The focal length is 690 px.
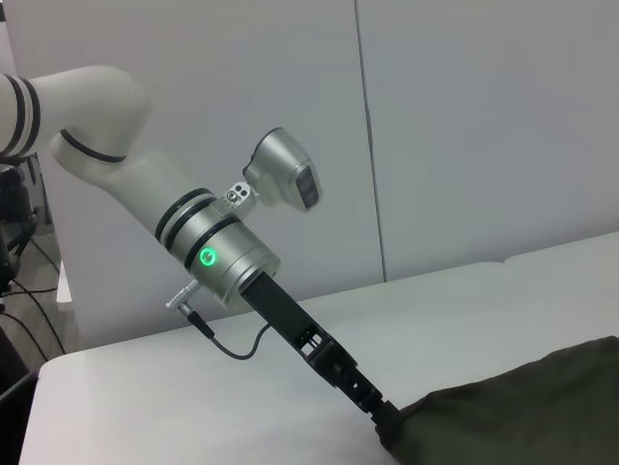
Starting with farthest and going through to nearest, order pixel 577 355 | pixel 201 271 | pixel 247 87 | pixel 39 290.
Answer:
pixel 39 290
pixel 247 87
pixel 577 355
pixel 201 271

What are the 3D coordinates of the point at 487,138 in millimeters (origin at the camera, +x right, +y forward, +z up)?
(231, 897, 122)

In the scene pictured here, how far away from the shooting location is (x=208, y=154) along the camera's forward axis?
32.25 inches

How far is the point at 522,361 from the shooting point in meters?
0.633

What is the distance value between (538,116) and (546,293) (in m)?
0.254

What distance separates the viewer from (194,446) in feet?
1.891

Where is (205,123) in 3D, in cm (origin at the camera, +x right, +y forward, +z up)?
(-12.0, 80.7, 12.6)

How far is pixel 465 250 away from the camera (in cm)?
92.9

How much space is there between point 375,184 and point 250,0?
0.264 meters

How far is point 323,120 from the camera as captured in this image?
2.748 ft

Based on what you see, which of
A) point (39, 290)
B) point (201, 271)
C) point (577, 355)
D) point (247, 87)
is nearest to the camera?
point (201, 271)

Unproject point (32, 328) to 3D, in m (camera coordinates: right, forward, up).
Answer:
(-0.729, 1.849, -0.254)

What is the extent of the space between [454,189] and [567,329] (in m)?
0.276

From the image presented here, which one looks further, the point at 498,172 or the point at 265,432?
the point at 498,172

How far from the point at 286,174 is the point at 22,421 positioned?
0.410 metres

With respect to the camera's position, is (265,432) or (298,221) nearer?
(265,432)

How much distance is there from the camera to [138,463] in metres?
0.565

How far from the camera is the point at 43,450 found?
604 millimetres

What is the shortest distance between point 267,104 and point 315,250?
193 mm

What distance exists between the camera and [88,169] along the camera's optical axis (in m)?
0.517

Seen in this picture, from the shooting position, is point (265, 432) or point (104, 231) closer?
point (265, 432)

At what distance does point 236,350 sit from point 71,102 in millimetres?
359

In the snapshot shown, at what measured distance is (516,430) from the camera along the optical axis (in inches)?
20.52
